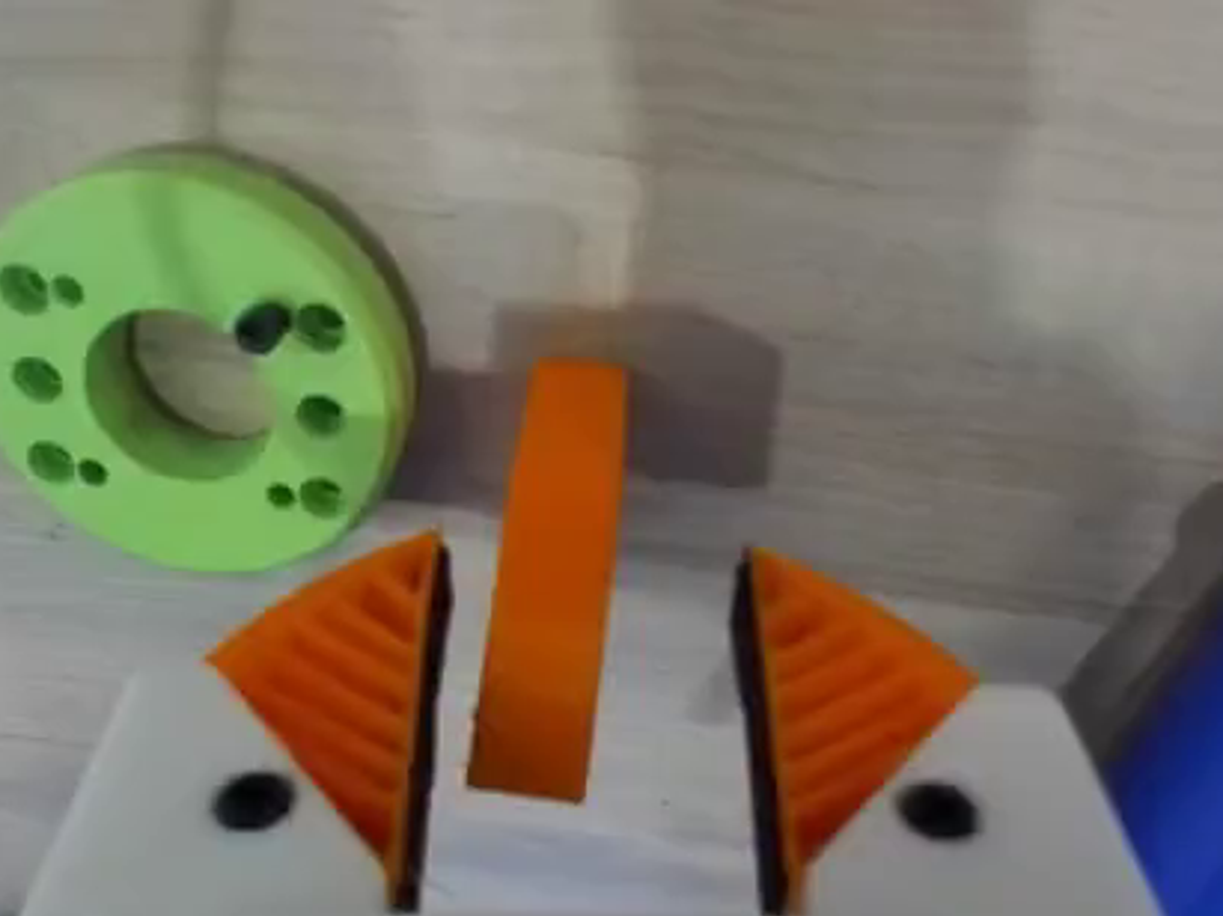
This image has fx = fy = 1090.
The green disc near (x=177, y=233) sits 20.0 centimetres from the camera.
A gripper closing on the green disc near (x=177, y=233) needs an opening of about 8.4 centimetres.
